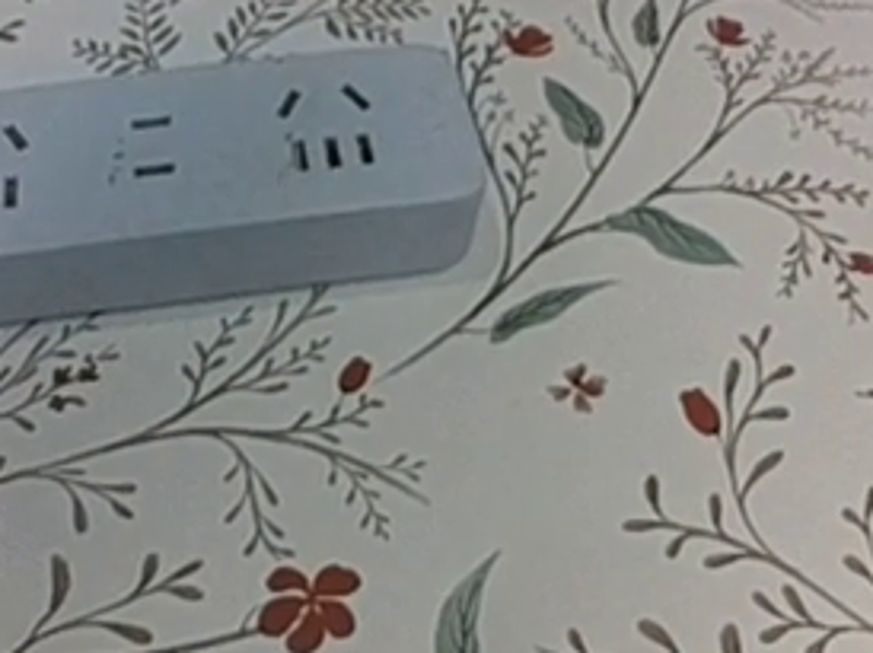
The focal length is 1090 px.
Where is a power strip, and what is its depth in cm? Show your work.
Position in the image: (313, 170)
Edges: (54, 87), (81, 309)
Size in pixels = √((81 − 54)² + (309 − 87)²) = 224 px
Physical size ≈ 4.6 cm
Distance from the camera = focal length × physical size / size in pixels = 1090 × 4.6 / 224 = 22.4 cm
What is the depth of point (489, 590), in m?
0.192
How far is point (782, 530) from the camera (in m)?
0.200
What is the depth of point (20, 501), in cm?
19.6
